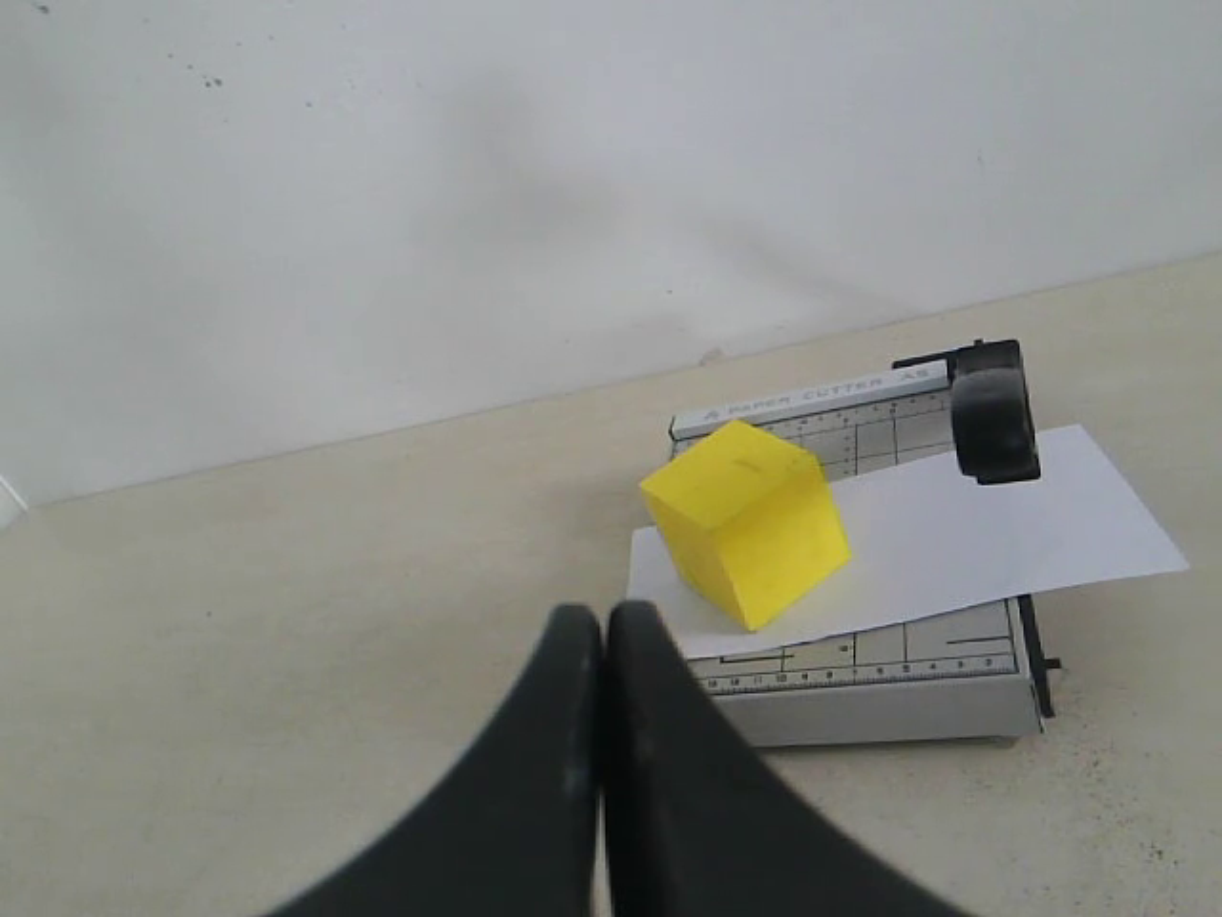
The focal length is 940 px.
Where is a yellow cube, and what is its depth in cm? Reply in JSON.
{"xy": [745, 514], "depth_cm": 39.3}
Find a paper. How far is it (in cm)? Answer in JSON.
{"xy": [944, 543], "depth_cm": 41.4}
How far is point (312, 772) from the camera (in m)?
0.512
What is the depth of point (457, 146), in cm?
67.8
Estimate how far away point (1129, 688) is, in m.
0.367
